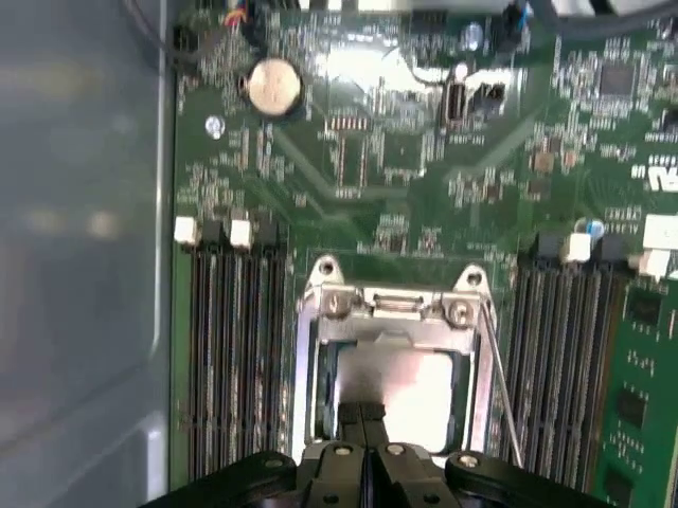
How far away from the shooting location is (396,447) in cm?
11.5

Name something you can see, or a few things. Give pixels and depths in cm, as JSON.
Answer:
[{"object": "green board", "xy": [404, 201], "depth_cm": 15.9}, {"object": "cover", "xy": [394, 307], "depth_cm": 15.7}, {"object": "cpu", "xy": [408, 383], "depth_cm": 15.7}, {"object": "coin battery", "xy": [273, 86], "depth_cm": 15.3}]

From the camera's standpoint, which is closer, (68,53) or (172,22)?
(68,53)

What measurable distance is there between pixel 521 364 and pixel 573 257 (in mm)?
46

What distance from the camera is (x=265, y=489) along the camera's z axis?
0.099 meters

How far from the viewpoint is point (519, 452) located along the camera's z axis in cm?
16.1

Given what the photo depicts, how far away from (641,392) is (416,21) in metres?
0.149

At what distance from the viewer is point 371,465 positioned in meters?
0.119

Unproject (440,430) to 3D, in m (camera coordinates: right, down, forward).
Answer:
(0.039, 0.065, 0.158)

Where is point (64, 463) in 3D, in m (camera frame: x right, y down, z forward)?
(-0.078, 0.059, 0.119)

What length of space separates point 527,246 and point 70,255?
0.494ft

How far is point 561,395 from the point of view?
157 millimetres

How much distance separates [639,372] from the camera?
138mm

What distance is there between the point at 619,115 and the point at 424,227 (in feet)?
0.261

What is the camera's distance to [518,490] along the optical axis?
0.095 meters

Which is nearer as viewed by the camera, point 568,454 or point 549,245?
point 549,245

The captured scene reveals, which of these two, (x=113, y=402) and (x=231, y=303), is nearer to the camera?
(x=113, y=402)

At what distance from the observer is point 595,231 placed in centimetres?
14.5
